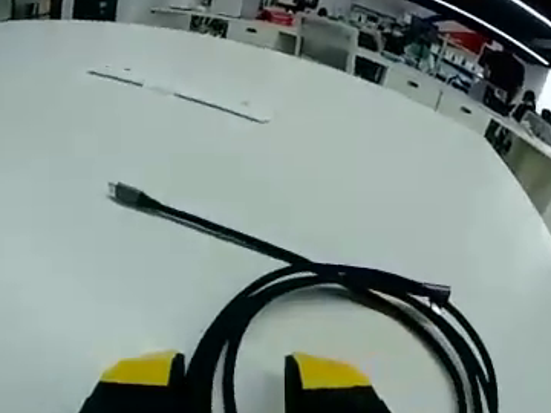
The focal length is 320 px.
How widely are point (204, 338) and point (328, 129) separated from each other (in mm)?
330

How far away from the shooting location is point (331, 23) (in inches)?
66.74

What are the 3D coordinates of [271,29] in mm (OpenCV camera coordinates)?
(6, -1294, 2117)

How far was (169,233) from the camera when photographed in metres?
0.182

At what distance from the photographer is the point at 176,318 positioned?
0.454ft

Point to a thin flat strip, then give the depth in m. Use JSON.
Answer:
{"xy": [179, 97], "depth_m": 0.380}

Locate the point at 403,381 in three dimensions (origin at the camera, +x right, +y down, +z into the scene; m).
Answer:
(0.068, 0.087, 0.138)

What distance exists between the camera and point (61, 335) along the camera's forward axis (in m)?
0.111

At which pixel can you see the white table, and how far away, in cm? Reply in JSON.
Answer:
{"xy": [2, 227], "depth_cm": 14.4}

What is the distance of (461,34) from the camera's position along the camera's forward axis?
4.678 meters

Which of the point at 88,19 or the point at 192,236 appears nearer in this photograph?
the point at 192,236

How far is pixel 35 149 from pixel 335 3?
6.522 metres

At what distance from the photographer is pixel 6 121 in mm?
245

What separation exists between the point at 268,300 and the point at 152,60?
535mm

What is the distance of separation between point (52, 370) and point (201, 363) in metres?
0.064

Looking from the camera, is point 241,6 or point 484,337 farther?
point 241,6

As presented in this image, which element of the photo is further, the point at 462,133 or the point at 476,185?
the point at 462,133

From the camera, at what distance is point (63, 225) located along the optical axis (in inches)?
6.37

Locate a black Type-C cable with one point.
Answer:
(363,297)

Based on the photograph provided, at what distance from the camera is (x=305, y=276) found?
17.5 centimetres
